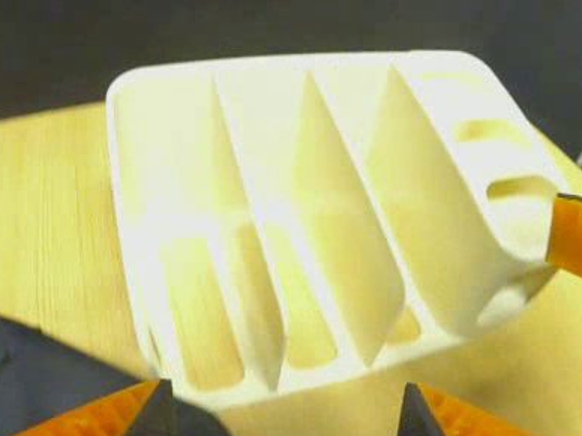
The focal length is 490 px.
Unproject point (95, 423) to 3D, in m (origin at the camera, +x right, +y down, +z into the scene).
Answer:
(-0.052, 0.062, 0.110)

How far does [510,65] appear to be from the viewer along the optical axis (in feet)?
2.669

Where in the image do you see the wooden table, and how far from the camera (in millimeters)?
(6, 218), 494 millimeters

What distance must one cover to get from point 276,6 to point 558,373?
62.9 cm

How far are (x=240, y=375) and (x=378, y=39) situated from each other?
61.7cm

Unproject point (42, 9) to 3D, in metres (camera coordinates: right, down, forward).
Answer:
(-0.312, -0.298, 0.494)

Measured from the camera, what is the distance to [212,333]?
16.48 inches

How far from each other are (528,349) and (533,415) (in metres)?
0.080

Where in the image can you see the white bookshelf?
[306, 218]

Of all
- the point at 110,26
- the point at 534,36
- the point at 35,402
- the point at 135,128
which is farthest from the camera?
the point at 534,36

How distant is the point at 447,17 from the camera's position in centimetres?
71.3

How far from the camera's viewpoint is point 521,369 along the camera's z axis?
15.92 inches

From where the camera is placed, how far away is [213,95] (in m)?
0.423

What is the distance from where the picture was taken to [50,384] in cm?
33.3

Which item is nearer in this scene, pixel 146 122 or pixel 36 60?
pixel 146 122

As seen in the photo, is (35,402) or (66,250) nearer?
(35,402)

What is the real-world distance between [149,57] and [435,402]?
64.7 centimetres

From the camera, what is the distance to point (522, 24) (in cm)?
72.6

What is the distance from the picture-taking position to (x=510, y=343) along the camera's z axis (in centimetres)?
42.7
